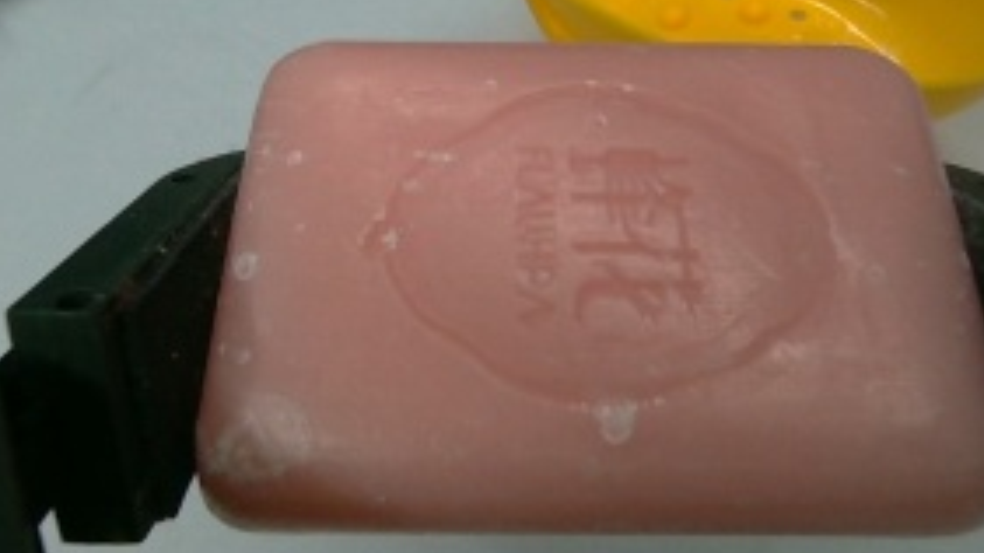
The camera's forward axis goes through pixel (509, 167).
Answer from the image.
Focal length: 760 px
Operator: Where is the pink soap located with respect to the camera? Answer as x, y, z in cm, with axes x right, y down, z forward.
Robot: (0.9, 1.3, 7.2)
